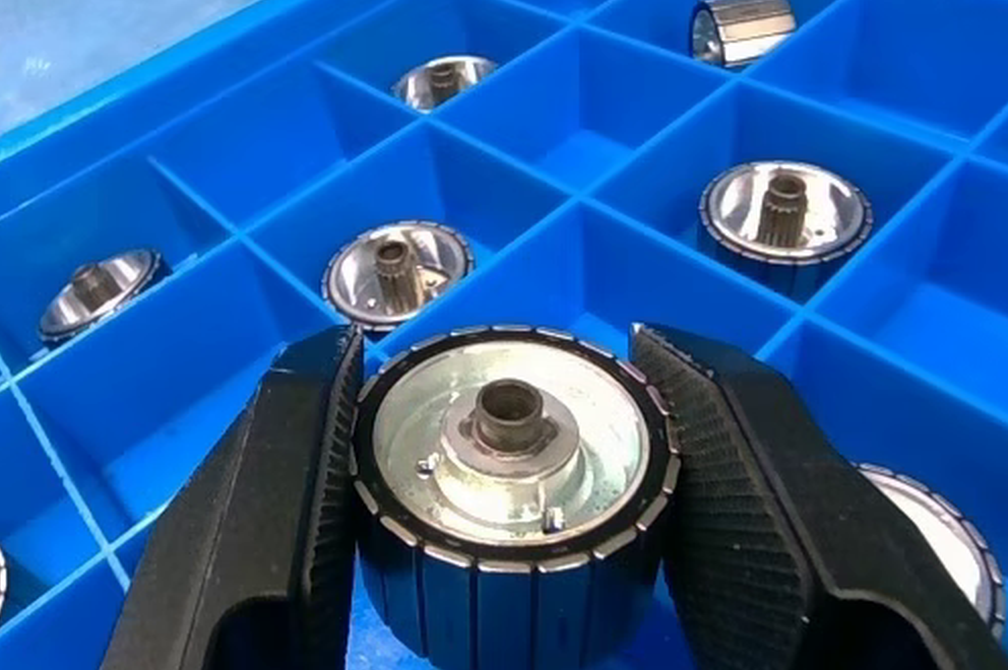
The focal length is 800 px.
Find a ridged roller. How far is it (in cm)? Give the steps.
Position in the image: (511, 494)
Edge pixels: (364, 503), (669, 503)
Apparent size = 669 - 364 = 305 px
Real size ≈ 2.9 cm
Depth = focal length · real size / apparent size = 800 · 2.9 / 305 = 7.6 cm
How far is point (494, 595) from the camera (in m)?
0.07
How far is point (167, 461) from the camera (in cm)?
18.7
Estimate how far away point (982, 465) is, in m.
0.13
